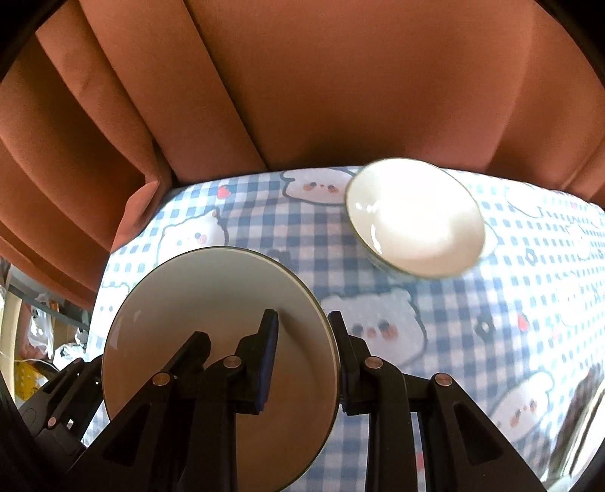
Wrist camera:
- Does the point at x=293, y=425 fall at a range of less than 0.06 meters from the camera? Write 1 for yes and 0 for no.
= 0
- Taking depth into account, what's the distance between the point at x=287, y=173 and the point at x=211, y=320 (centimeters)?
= 22.7
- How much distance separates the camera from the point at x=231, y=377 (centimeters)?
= 6.8
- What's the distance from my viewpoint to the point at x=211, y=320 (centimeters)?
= 12.8
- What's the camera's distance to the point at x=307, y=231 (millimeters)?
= 251
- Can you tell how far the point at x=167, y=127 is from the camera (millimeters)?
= 199
